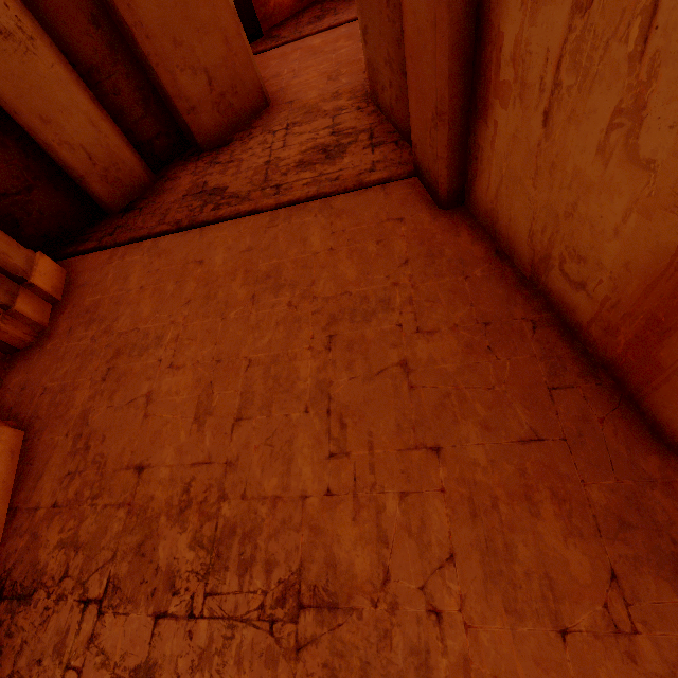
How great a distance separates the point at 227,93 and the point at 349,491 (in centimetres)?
744

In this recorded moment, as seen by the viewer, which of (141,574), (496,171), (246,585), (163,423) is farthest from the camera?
(163,423)

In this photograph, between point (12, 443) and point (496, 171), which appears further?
point (12, 443)

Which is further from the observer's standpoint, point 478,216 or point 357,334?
point 478,216

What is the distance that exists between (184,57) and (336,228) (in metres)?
4.41

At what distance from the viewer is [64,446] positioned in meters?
3.85

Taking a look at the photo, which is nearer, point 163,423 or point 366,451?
point 366,451

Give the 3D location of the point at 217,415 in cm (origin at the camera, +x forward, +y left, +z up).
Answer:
(354, 127, -80)

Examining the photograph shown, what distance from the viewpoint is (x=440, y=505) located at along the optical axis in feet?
8.56

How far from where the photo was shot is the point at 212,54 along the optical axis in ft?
20.0

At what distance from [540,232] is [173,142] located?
714cm

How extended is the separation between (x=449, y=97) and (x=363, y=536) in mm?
3953

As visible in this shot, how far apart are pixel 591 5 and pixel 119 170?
7040 millimetres

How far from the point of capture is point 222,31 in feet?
19.8

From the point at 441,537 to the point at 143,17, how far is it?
794 cm

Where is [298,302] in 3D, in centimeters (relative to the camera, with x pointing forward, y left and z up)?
(409, 49, 44)

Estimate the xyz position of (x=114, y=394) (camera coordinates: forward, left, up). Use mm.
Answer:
(4062, 2685, -667)

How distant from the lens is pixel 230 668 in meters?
2.41

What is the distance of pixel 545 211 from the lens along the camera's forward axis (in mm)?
2811

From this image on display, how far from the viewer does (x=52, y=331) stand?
16.5 ft

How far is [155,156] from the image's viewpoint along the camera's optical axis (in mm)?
6789

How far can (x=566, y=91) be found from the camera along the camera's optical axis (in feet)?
7.16

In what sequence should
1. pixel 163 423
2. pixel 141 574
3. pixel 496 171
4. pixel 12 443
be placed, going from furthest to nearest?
pixel 12 443, pixel 163 423, pixel 496 171, pixel 141 574
